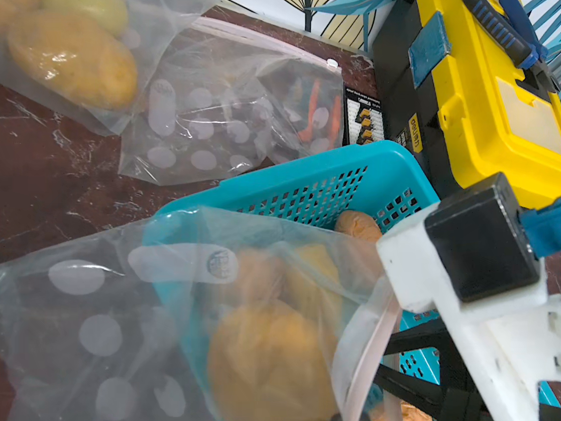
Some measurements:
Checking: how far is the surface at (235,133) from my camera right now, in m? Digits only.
0.406
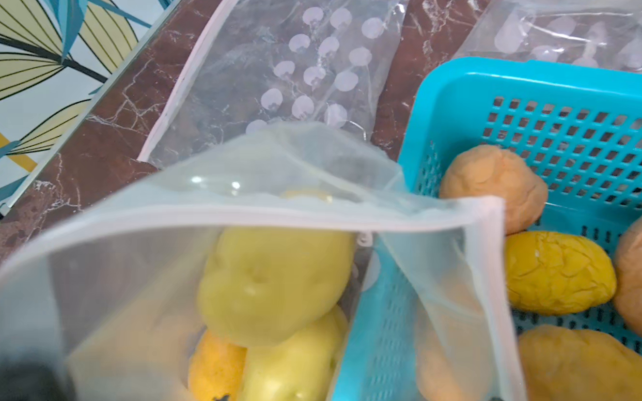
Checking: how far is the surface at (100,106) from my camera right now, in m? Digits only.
0.443
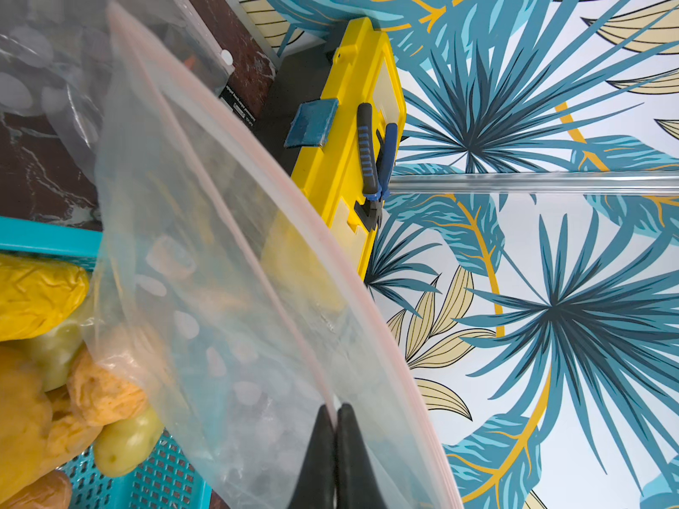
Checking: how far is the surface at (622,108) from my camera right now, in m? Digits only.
0.455
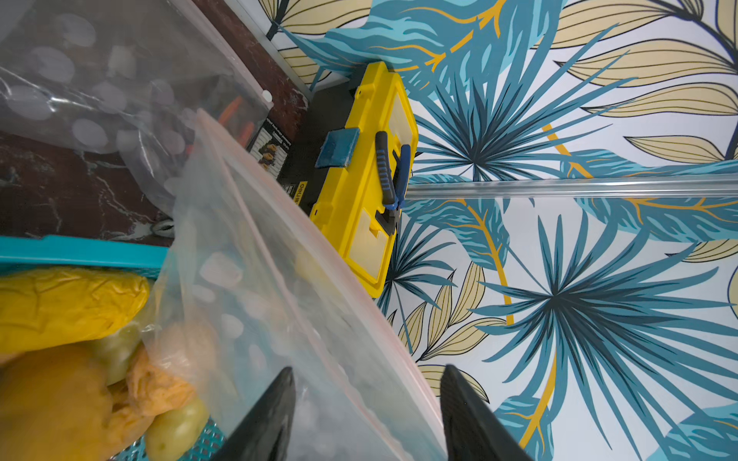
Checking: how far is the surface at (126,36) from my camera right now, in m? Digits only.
0.268
